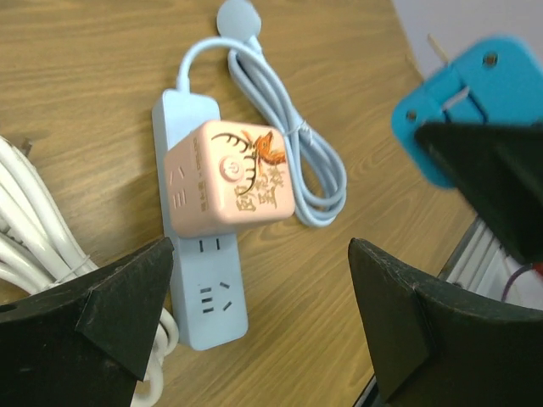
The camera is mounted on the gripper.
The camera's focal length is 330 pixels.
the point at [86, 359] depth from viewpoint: 8.1 cm.
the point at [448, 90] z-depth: 15.8 cm.
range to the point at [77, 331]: 7.8 cm.
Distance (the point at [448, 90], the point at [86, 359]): 17.7 cm.
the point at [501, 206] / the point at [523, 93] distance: 5.0 cm.
